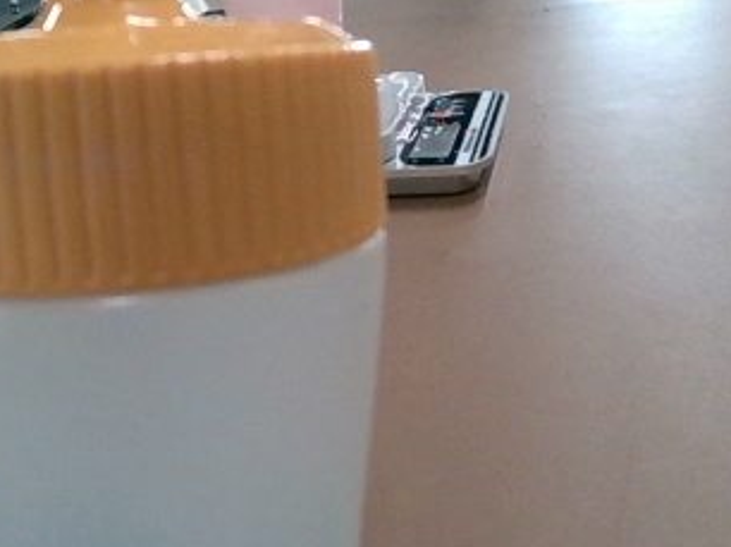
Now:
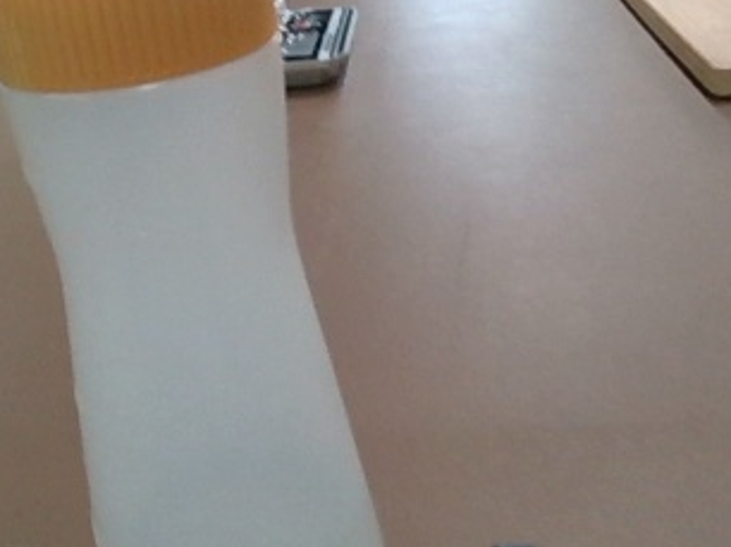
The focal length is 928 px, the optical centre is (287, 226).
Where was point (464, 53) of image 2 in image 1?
[638, 156]
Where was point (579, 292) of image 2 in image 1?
out of view
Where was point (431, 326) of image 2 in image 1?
out of view
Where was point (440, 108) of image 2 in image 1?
[604, 238]
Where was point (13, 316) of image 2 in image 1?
hidden
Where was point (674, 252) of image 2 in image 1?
out of view
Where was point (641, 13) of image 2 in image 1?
out of view
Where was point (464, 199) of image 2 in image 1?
[630, 392]
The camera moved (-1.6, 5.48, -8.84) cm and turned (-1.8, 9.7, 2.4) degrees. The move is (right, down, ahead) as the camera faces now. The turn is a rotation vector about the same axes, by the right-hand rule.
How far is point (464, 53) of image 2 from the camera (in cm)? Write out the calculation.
In image 1: (638, 156)
Lens distortion: small
Corrected for the turn = (638, 156) rotated by (1.8, -9.7, -2.4) degrees = (465, 120)
Shift in y = 120 - 53 = 67 px
Pixels from centre = 120 - 226 = -106 px
Depth = (focal length * move down - pixels from centre * move ahead) / shift = (928 * 5.48 - (-106) * (-8.84)) / 67 = (5085.44 - 937.04) / 67 = 4148.4 / 67 = 61.9 cm
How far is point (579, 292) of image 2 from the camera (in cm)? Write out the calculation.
In image 1: out of view, so can't triangulate
Estimated depth: about 33.6 cm
